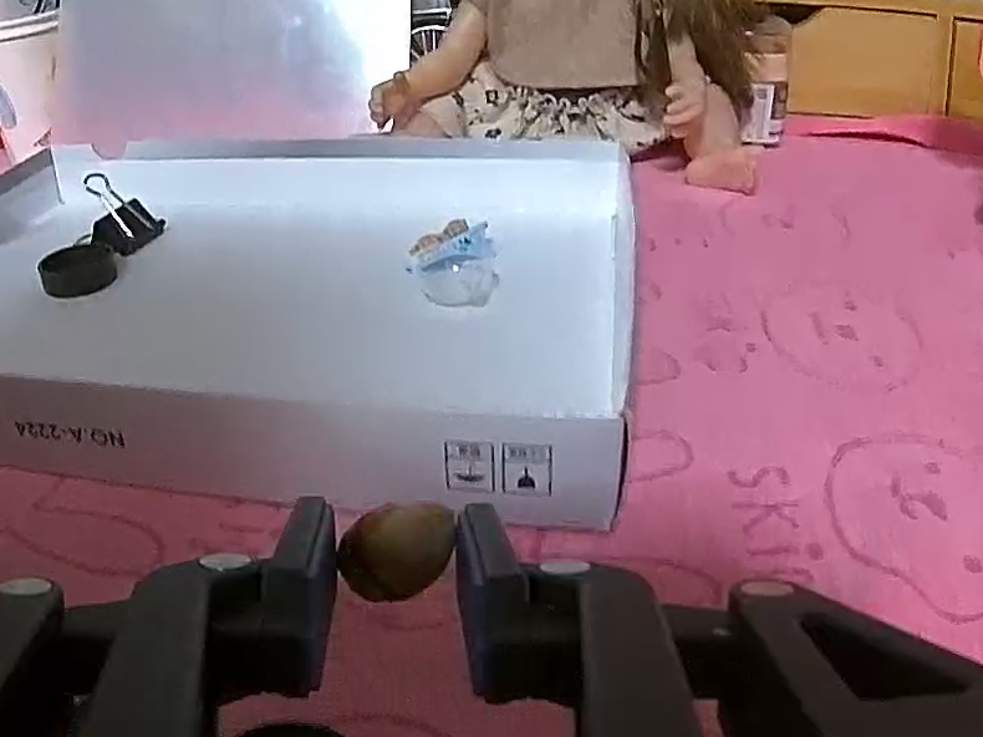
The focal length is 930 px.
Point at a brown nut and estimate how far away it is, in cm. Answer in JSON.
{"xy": [400, 548], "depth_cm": 13.3}
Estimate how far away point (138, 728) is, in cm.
6.3
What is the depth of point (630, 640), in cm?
7.9
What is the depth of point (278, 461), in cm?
24.0
